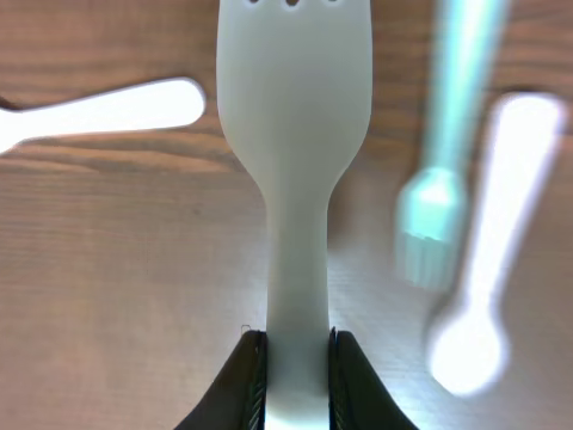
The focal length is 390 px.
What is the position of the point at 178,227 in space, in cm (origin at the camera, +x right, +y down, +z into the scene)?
(-6.0, 0.7, 21.6)

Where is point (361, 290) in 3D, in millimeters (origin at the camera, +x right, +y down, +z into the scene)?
(41, 42, 212)

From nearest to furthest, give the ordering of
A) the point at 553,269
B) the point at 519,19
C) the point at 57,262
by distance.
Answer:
the point at 519,19, the point at 553,269, the point at 57,262

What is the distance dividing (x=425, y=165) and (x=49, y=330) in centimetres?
24.0

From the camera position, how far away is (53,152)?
0.215 m

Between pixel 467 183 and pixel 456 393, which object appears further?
pixel 456 393

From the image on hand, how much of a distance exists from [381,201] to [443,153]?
0.038 m

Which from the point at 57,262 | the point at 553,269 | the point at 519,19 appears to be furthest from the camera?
the point at 57,262

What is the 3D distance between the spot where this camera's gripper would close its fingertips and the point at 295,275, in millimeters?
21

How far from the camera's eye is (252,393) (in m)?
0.077

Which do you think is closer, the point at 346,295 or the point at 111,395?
the point at 346,295

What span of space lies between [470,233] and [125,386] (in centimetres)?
22.2

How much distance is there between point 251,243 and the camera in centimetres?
21.4

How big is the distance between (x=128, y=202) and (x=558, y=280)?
0.772 feet

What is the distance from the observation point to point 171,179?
0.211 metres

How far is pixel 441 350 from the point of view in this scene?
0.210 m

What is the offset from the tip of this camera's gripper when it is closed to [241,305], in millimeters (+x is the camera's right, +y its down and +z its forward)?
(-26, 17, 126)

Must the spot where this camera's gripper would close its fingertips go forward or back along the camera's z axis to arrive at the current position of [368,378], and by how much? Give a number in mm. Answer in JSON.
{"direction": "back", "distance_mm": 24}

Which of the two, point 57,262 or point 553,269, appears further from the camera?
point 57,262

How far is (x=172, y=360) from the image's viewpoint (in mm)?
233

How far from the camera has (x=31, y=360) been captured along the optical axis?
0.243 metres

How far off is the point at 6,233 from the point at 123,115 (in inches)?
4.08

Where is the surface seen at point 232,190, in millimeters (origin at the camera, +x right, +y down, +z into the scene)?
(-29, -13, 209)

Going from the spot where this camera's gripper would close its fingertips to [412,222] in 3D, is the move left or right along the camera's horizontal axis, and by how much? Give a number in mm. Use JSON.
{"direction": "right", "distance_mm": 64}

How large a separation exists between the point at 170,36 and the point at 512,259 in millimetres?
212

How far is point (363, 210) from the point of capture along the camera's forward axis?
0.668 ft

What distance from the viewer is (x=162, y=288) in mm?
224
